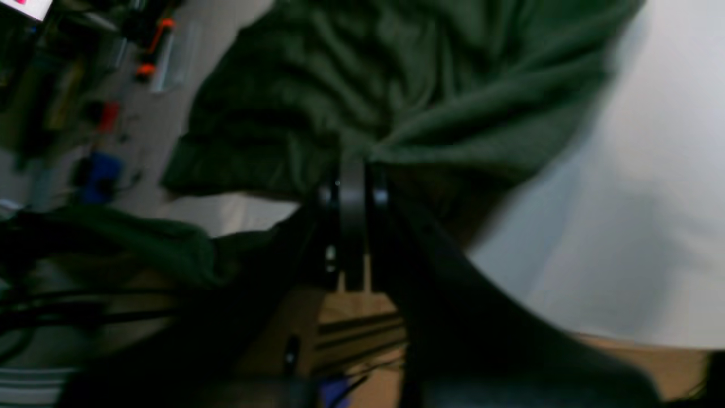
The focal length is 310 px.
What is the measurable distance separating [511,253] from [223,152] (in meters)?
0.342

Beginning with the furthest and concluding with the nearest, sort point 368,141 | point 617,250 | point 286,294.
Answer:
point 368,141, point 617,250, point 286,294

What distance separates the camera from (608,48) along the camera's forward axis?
178 millimetres

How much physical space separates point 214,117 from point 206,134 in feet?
0.087

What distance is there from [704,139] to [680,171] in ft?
0.059

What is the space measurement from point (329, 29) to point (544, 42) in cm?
20.2

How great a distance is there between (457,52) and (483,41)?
0.066 ft

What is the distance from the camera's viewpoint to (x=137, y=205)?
53.1 centimetres

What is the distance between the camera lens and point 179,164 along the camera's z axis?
1.436 feet

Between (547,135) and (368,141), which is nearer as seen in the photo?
(547,135)

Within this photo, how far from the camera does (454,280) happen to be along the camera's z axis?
0.205 ft

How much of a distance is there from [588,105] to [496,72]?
62mm

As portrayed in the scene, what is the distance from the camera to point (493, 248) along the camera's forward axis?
18.8 cm

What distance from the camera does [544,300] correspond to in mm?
169

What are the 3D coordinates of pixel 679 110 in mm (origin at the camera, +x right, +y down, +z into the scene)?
(160, -47, 154)

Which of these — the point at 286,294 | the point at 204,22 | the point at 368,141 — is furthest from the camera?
the point at 204,22

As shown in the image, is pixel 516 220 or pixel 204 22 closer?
pixel 516 220

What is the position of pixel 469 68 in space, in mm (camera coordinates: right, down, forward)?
(77, -99, 226)

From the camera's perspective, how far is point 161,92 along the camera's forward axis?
59.4 centimetres

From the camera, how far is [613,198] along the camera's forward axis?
0.534ft

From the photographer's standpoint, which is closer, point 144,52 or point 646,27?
point 646,27

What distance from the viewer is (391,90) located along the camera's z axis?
0.259 meters

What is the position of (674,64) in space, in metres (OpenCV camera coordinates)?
(0.162, -0.072, 0.158)
